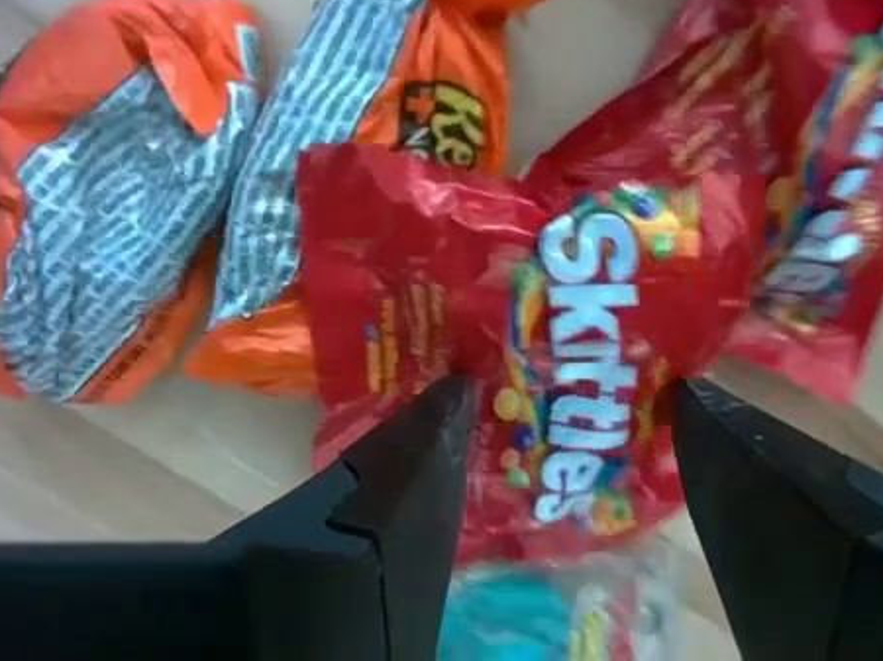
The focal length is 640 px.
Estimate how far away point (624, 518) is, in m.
0.11
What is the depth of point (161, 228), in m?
0.09
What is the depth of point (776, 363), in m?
0.11
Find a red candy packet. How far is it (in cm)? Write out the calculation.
Pixel: (558, 289)
Opposite edges: (318, 360), (752, 279)
Size in the image = √((752 − 318)² + (360 − 279)²) = 441 px
Physical size ≈ 6.9 cm
Distance from the camera = focal length × physical size / size in the image = 640 × 6.9 / 441 = 10.0 cm
